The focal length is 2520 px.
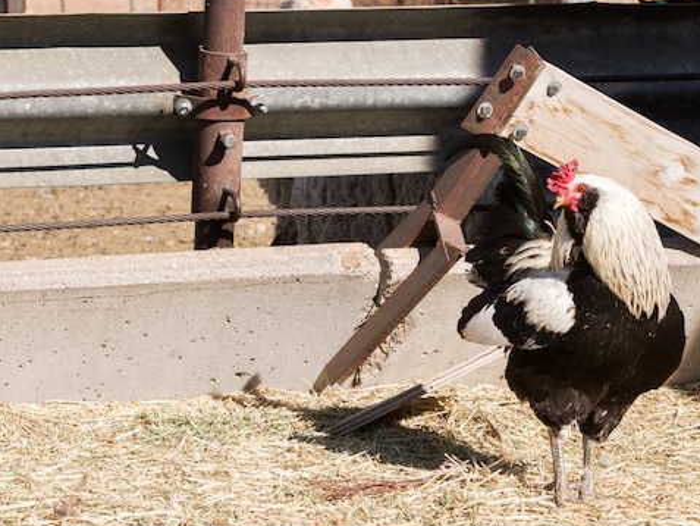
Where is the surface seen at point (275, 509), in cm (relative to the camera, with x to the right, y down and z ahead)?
(-22, 71, 727)

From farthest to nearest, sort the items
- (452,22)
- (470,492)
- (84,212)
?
(84,212) → (452,22) → (470,492)

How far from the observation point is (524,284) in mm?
7665

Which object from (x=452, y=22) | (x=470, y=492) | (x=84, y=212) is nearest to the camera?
(x=470, y=492)

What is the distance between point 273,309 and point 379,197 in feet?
8.46

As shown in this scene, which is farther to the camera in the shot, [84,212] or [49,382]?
[84,212]

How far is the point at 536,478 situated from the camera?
804 cm

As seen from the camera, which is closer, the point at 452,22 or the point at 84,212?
the point at 452,22

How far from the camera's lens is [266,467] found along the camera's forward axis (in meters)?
7.88

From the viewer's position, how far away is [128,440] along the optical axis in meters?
8.22

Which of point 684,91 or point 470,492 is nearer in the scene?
point 470,492

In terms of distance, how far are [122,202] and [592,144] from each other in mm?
9143

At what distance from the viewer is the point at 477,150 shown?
8.45 meters

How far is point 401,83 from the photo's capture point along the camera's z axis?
29.2 feet

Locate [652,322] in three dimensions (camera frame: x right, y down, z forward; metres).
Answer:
(0.90, 0.18, 7.50)

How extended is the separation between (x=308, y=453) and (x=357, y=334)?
33.6 inches

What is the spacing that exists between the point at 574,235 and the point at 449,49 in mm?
1967

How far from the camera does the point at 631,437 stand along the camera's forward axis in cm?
870

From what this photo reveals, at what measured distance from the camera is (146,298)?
8.62 meters

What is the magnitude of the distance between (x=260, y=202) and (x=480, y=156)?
29.6ft

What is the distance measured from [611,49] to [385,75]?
3.24 ft

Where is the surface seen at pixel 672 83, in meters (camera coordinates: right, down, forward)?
(1.23, -0.69, 9.62)

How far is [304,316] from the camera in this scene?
29.5ft
